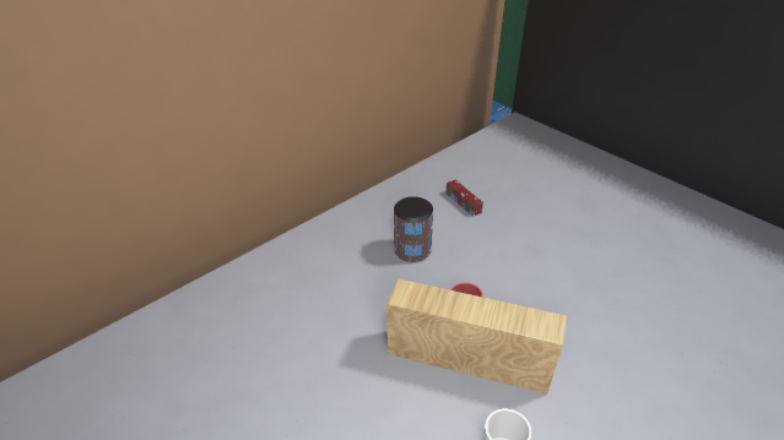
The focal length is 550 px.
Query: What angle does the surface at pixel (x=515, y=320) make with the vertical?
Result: 90 deg
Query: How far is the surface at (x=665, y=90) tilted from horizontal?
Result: 90 deg
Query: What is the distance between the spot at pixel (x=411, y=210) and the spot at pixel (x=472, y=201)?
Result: 20.4 cm
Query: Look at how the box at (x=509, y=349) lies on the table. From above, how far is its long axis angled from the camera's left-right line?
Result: 18 deg
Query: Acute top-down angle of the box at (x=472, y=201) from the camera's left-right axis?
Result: 59 deg
